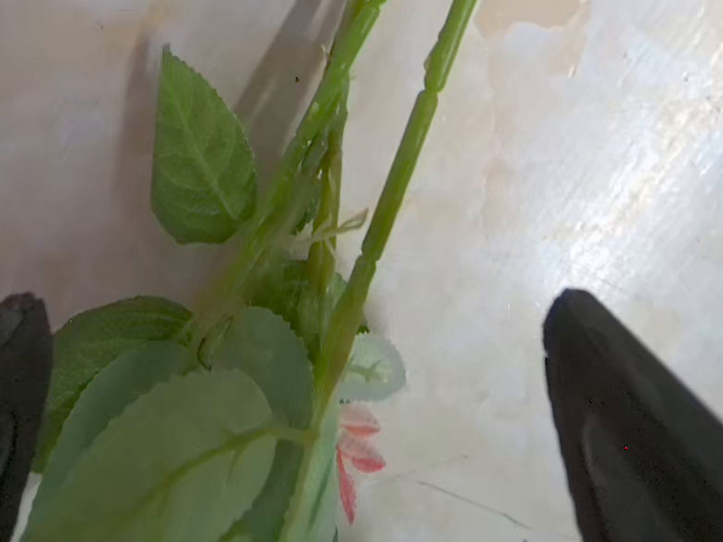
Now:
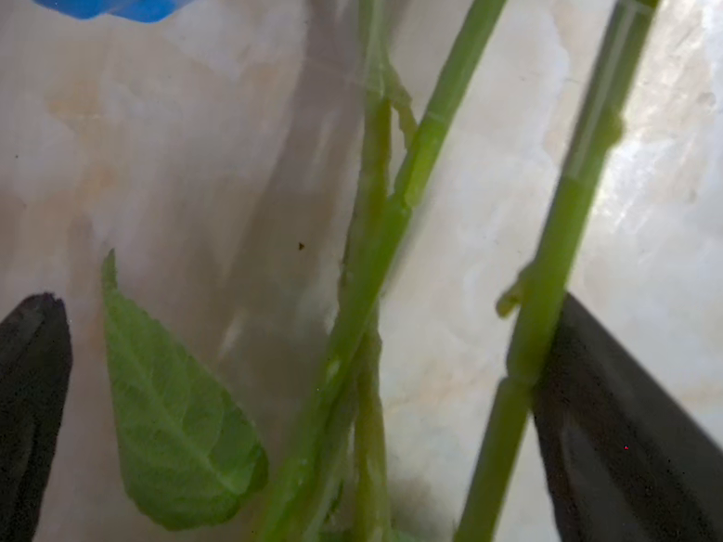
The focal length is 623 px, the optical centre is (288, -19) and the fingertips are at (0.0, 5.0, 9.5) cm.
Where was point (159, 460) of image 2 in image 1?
[181, 182]
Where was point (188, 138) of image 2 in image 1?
out of view
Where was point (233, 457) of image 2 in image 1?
[235, 182]
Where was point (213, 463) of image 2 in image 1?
[220, 186]
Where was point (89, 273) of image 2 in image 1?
[141, 82]
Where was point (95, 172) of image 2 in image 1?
[158, 6]
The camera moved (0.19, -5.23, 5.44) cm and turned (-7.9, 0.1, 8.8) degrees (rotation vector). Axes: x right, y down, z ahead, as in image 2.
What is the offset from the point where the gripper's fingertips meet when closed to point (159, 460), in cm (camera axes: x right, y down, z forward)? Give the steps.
Same point in image 1: (181, 182)
Lens distortion: small
With the camera's turn undone = (181, 182) rotated by (7.9, -0.1, -8.8) degrees = (208, 104)
Parallax in y = 104 - 460 = -356 px
Pixels from centre = 104 - (-19) = 123 px
Depth = (focal length × move down - pixels from centre × move ahead) / parallax = (623 × (-5.23) - 123 × 5.44) / (-356) = (-3258.29 - 669.12) / (-356) = -3927.41 / (-356) = 11.0 cm
Right of the camera ≈ -2.3 cm
Down from the camera ≈ 8.0 cm
From the fingertips = (right, down, depth) - fingertips = (-2.3, 8.0, 11.0) - (0.0, 5.0, 9.5) = (-2.3, 3.0, 1.5) cm
Is that point where the fingertips would close? no
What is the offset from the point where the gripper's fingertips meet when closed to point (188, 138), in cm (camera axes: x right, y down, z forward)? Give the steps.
Same point in image 1: out of view, so can't triangulate
Depth ≈ 13.3 cm
Right of the camera ≈ -2.1 cm
Down from the camera ≈ 3.2 cm
From the fingertips = (right, down, depth) - fingertips = (-2.1, 3.2, 13.3) - (0.0, 5.0, 9.5) = (-2.1, -1.8, 3.8) cm
Is that point where the fingertips would close? no
